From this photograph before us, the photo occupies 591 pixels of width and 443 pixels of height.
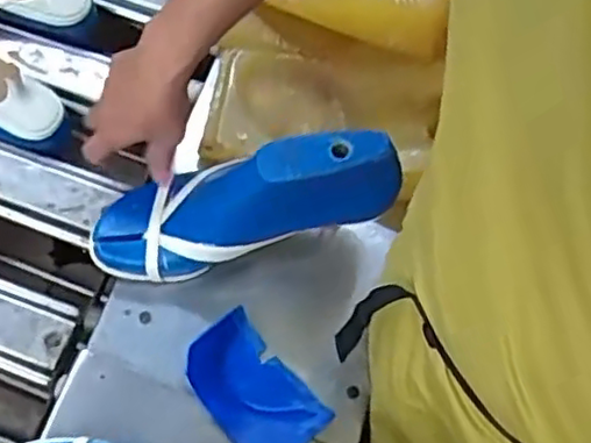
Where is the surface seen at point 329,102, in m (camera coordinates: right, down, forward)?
(0.033, -0.117, 0.755)

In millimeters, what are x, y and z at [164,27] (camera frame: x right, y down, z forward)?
(-95, -141, 546)

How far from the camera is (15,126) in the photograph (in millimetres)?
725

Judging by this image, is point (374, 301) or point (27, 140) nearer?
point (374, 301)

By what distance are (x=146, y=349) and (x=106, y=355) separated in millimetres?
34

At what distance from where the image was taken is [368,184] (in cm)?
59.1

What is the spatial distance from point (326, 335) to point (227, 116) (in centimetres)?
23.1

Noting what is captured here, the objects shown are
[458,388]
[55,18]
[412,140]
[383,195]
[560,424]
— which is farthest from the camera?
[55,18]

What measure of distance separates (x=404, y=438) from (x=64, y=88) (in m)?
0.48

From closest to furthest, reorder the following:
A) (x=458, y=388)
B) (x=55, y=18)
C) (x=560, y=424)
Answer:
(x=560, y=424)
(x=458, y=388)
(x=55, y=18)

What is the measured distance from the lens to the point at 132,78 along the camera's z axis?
58.3cm

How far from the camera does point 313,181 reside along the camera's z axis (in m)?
0.58

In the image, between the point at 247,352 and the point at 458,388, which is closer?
the point at 458,388

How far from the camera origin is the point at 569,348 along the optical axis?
0.40 meters

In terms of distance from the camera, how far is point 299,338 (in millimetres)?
737

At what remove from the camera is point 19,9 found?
2.529 ft

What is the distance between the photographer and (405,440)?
0.64 metres

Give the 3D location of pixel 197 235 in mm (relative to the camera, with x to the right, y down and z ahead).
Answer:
(-80, 11, 619)

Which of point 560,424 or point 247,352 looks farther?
point 247,352

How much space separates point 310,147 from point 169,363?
23.0cm

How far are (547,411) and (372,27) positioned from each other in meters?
0.40

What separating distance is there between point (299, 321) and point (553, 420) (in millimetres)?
328

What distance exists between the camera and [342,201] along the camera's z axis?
0.60m
